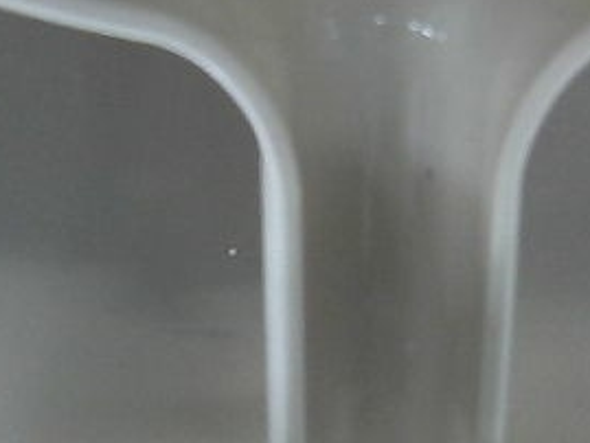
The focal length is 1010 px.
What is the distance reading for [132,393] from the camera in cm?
20.7

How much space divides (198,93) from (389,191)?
4.9cm

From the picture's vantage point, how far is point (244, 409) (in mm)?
211

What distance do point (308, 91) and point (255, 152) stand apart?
1.74 inches

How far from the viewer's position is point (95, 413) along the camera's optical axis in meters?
0.208

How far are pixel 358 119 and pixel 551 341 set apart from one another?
85 mm

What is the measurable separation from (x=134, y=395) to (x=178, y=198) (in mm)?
45

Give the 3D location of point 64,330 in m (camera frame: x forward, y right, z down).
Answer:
(0.199, -0.045, 0.021)

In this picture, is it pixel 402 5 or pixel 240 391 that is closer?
pixel 402 5

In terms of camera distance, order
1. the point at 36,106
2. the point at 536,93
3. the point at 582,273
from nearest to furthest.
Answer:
the point at 536,93 → the point at 36,106 → the point at 582,273

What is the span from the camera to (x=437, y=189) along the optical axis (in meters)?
0.144

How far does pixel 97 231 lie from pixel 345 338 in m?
0.063

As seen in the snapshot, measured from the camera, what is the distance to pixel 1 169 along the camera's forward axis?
0.185 metres

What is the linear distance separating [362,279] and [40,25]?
0.071 meters

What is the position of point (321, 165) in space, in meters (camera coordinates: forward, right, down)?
(0.145, 0.004, -0.008)

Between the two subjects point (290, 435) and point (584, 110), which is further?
point (584, 110)

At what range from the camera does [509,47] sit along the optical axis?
5.38 inches

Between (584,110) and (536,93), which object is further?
(584,110)

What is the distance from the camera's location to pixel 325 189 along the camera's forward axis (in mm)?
146

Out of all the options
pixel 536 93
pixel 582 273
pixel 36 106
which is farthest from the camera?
pixel 582 273

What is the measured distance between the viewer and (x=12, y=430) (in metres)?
0.209

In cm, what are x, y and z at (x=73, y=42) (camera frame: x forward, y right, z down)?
(17.6, -3.7, -3.0)

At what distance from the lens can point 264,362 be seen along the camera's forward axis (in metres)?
0.206
